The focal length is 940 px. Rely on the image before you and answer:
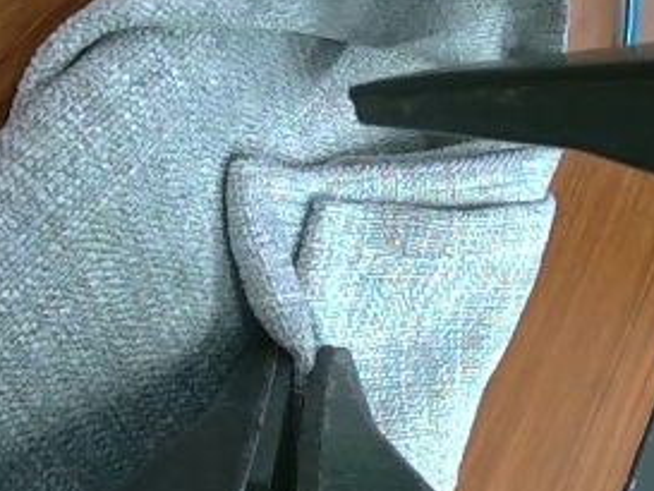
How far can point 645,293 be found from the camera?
332 millimetres

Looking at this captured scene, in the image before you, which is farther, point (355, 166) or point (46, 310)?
point (355, 166)

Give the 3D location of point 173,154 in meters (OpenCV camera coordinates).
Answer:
(-0.020, -0.012, 0.124)

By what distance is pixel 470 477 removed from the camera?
23.2 centimetres

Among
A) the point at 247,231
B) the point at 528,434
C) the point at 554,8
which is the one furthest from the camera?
the point at 528,434

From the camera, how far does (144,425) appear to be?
0.418ft

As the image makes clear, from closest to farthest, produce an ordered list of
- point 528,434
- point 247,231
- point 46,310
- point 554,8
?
point 46,310
point 247,231
point 554,8
point 528,434

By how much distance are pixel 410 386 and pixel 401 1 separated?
0.065m

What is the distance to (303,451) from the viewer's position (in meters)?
0.100

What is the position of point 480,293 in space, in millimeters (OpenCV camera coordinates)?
(28, 9, 169)

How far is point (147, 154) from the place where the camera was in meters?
0.120

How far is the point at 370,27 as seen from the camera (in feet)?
0.488

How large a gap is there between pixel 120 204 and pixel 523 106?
51 mm

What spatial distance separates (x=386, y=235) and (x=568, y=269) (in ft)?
0.428

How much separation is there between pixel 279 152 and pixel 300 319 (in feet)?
0.085

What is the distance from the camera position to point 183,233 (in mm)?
128

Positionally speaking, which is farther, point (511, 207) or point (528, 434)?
point (528, 434)

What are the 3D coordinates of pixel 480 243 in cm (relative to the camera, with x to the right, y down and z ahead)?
(2.7, -0.1, 16.5)

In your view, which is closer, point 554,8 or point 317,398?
point 317,398

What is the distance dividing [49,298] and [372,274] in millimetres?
58

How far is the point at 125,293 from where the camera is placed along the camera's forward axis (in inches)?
4.77

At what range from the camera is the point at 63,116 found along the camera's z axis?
0.110m
